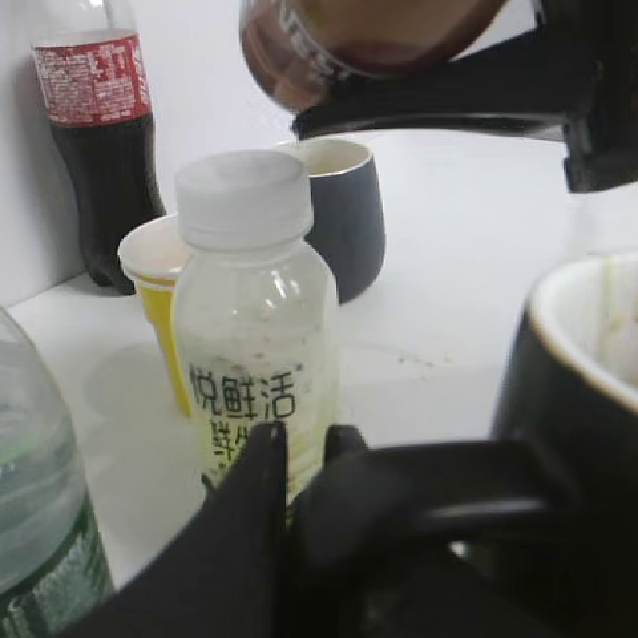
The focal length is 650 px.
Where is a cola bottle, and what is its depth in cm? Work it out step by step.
Pixel: (105, 133)
Endpoints: (60, 150), (153, 133)
Apparent span = sqrt((153 - 60)^2 + (150 - 133)^2) = 95 px
Actual span: about 5.7 cm
Distance = focal length * actual span / apparent span = 650 * 5.7 / 95 = 39.0 cm
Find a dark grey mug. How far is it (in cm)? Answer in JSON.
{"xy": [342, 214], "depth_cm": 37.8}
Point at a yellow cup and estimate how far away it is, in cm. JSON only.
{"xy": [160, 306], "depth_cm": 28.9}
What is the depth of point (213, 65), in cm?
53.2
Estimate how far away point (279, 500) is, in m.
0.091
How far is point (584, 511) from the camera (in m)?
0.067
